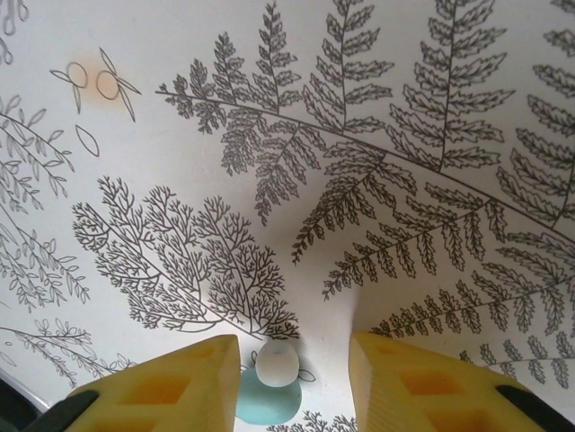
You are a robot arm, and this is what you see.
- distance camera the loose earbud
Tell me briefly.
- Around 95 mm.
- For my lab report, what is the width of the loose earbud? Tell me briefly.
- Approximately 12 mm.
